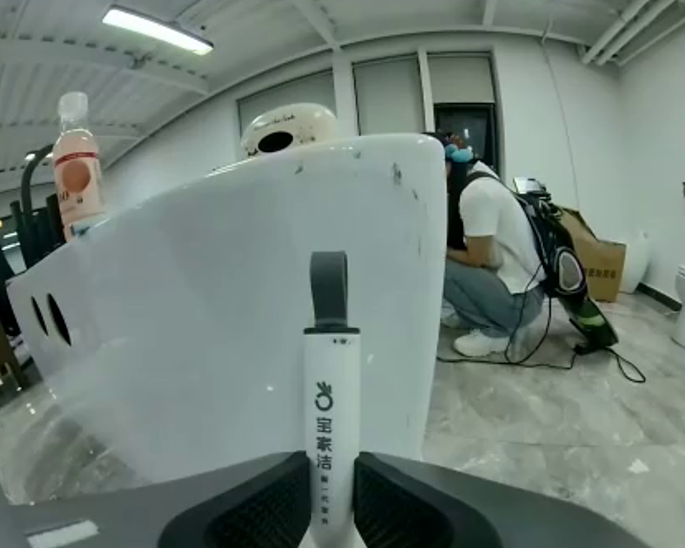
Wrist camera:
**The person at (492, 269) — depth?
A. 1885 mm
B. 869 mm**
B. 869 mm

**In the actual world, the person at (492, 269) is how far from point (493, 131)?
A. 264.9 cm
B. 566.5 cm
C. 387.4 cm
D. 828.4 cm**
A. 264.9 cm

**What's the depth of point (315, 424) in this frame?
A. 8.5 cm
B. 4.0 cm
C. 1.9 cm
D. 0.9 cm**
A. 8.5 cm

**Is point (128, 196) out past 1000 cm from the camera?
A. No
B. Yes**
A. No

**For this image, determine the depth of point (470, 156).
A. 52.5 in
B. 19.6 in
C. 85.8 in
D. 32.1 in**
D. 32.1 in

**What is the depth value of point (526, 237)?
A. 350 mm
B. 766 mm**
B. 766 mm

